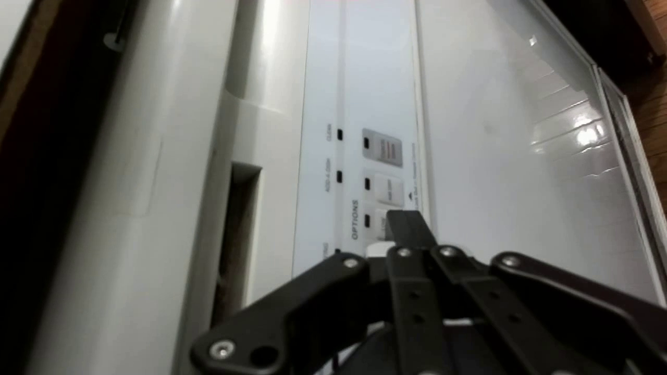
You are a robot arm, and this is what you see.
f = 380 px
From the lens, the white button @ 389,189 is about 7.3 inches away.
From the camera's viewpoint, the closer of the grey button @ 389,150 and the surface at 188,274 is the surface at 188,274.
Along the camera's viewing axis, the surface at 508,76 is 14.2 inches out.
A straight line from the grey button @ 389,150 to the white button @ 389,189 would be 0.9 inches long.
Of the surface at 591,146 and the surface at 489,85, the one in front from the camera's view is the surface at 489,85.
